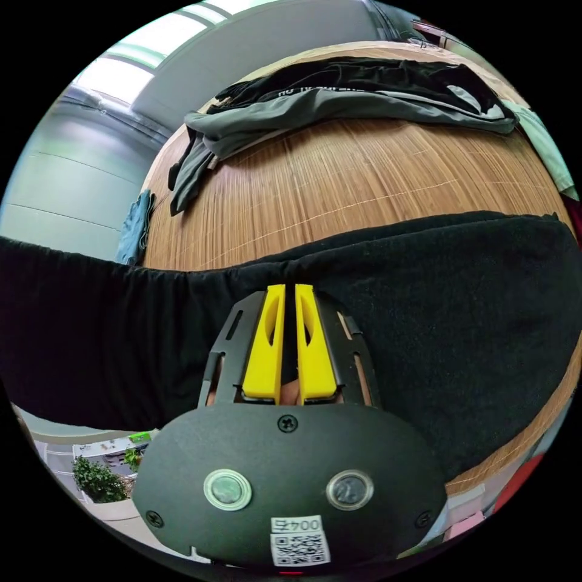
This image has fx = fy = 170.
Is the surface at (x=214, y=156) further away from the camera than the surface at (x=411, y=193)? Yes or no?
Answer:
Yes.
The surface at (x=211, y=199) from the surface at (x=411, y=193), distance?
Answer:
Approx. 36.3 centimetres.
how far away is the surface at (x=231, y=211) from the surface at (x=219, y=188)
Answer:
Approx. 9.3 centimetres.
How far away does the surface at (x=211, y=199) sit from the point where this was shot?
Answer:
Approx. 30.5 centimetres.
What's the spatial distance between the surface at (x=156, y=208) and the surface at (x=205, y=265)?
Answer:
Approx. 51.8 centimetres.
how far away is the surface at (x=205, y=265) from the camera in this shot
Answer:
Approx. 28.8 centimetres.
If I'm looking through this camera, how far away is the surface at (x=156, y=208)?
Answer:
Approx. 48.5 centimetres.
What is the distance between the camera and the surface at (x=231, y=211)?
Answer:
Approx. 27.2 centimetres.
